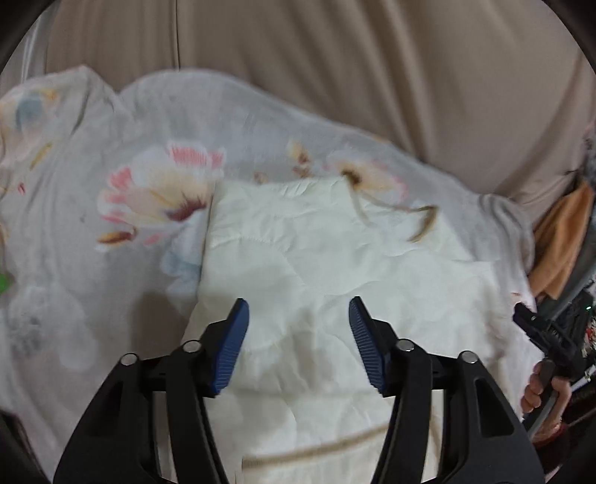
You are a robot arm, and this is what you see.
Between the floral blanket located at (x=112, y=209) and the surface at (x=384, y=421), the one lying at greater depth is the floral blanket located at (x=112, y=209).
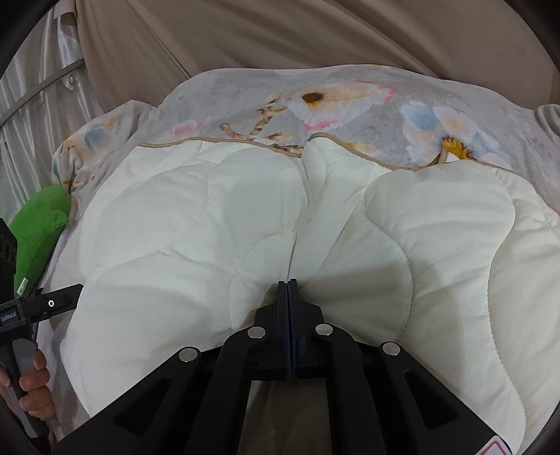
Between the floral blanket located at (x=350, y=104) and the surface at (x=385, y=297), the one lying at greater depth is the floral blanket located at (x=350, y=104).
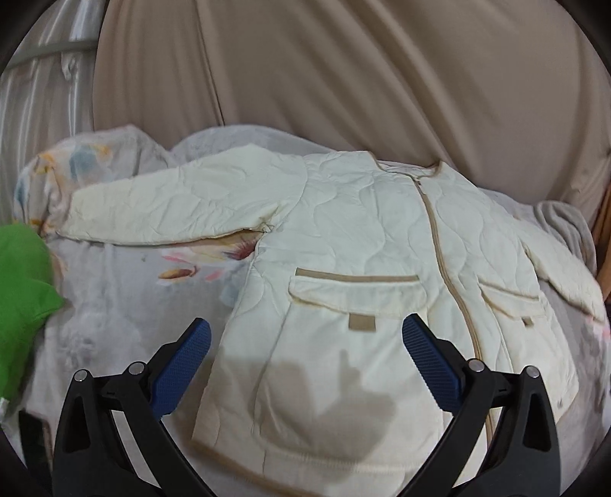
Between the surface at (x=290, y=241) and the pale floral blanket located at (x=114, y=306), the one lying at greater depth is the surface at (x=290, y=241).
